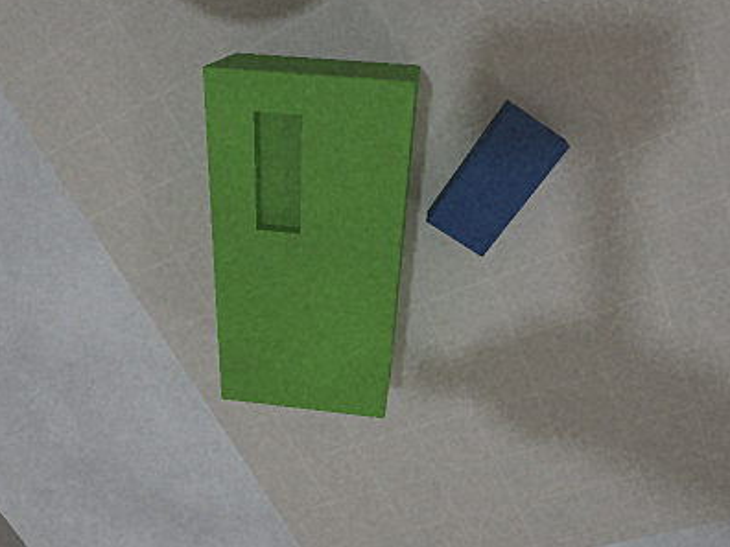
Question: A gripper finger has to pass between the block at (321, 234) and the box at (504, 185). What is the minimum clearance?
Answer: 9 millimeters

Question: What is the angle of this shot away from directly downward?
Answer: 25°

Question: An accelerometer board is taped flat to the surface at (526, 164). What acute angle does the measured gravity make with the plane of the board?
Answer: 90°

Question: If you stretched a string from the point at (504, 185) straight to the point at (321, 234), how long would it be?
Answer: 75 millimeters

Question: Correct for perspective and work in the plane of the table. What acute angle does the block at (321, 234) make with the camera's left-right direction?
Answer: 87°

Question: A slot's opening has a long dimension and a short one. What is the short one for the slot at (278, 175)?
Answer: 17 millimeters

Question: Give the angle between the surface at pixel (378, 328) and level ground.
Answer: 0°

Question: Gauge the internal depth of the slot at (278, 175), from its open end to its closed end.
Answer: 7 millimeters

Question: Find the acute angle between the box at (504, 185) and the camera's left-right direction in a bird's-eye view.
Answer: 58°

